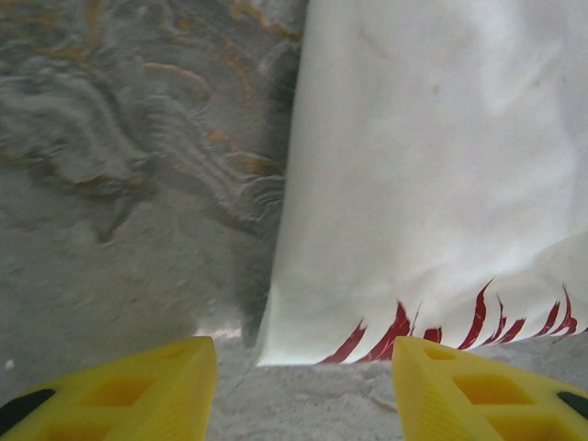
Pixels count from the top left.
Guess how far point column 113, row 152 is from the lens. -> 0.082 meters
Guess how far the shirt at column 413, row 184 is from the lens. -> 0.110 meters
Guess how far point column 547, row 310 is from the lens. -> 0.160 meters
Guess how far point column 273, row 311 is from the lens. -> 0.101 meters
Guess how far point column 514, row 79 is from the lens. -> 0.119 meters
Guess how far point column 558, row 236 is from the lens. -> 0.153 meters
